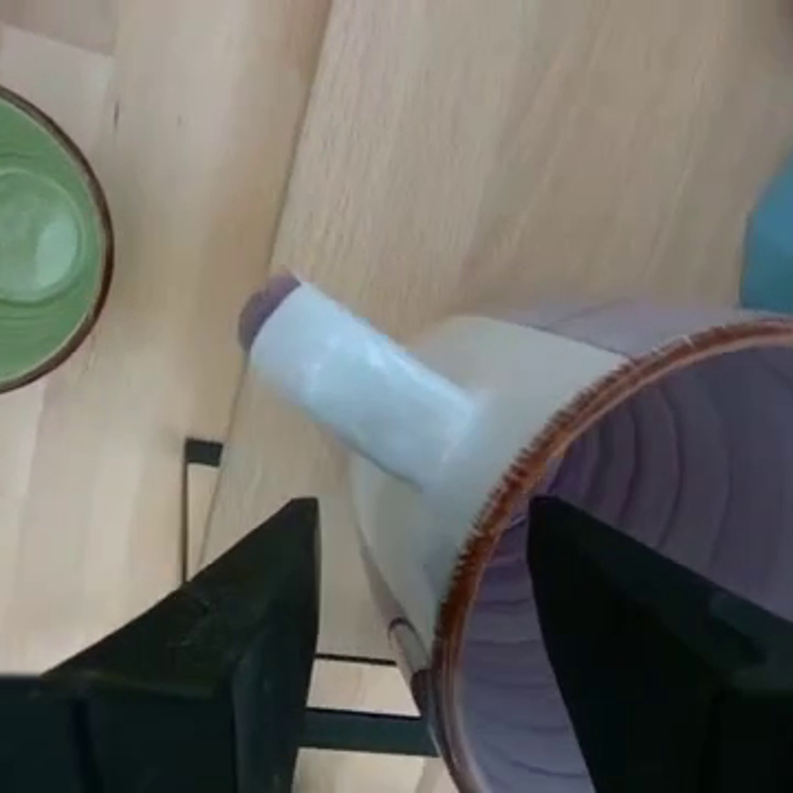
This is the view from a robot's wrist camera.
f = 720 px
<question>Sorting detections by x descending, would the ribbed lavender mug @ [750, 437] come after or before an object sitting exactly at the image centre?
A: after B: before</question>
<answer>B</answer>
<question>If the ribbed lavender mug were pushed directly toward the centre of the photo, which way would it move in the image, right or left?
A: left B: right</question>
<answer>A</answer>
